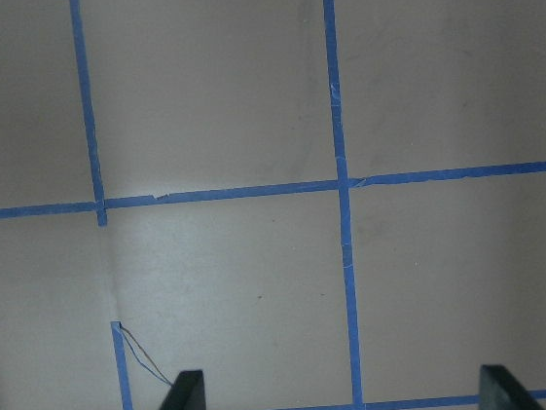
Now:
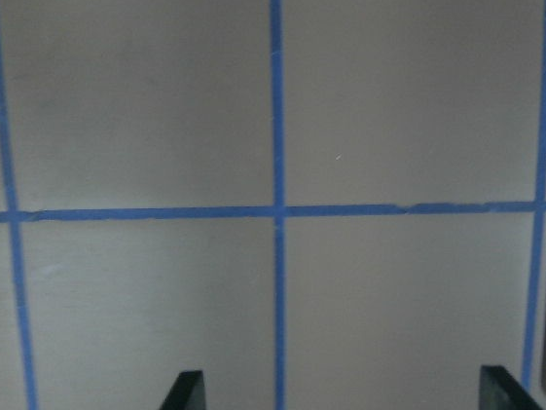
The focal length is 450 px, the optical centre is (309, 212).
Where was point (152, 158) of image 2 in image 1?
[468, 122]
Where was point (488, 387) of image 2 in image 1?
on the gripper
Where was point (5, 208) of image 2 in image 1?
[336, 177]
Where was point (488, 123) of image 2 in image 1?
out of view
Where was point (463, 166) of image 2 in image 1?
out of view
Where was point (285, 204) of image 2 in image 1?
out of view
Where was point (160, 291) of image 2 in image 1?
[473, 245]
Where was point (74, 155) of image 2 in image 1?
[399, 125]
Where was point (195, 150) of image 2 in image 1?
[507, 112]
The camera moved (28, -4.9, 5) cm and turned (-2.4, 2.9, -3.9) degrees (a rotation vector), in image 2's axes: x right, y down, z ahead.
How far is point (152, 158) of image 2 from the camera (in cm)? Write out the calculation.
Same point in image 1: (468, 122)
Lens distortion: small
Without the rotation = (468, 122) rotated by (2.4, -2.9, 3.9) degrees = (450, 114)
Shift in x = 450 - 152 = 298 px
Pixels from centre = 450 - 309 = 141 px
Depth = (focal length * move right - pixels from centre * move ahead) / shift = (450 * 28 - 141 * 5) / 298 = (12600 - 705) / 298 = 11895 / 298 = 39.9 cm
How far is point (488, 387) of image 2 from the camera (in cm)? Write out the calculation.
Same point in image 1: it moves with the camera, so can't triangulate
Estimated depth ~ 13.8 cm
